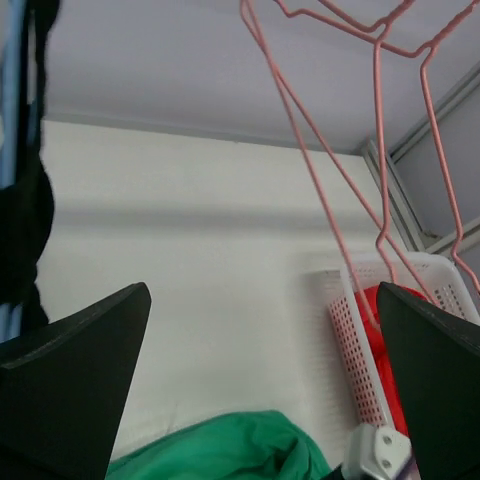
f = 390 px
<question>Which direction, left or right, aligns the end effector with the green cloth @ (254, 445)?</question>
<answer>left</answer>
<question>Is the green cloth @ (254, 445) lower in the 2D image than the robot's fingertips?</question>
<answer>Yes.</answer>
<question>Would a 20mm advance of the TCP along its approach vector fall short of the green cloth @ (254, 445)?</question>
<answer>Yes.</answer>
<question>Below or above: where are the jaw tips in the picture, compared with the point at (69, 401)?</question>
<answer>Above.</answer>
